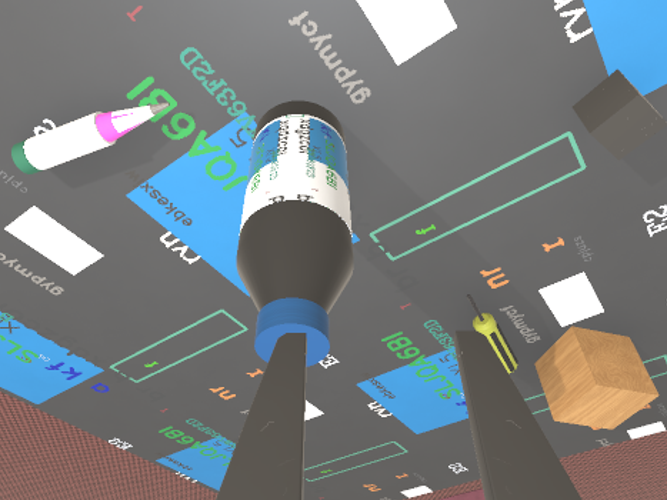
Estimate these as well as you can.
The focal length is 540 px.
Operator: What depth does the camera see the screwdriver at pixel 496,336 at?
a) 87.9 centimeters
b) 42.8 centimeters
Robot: b
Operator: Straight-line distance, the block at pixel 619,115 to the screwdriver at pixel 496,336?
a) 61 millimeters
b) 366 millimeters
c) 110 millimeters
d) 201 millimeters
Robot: d
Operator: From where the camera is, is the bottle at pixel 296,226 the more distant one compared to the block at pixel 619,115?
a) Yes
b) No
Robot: b
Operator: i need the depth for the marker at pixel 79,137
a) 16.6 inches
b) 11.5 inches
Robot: b
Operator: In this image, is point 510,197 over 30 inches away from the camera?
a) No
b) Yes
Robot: a
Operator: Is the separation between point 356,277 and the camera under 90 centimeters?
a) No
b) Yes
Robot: b
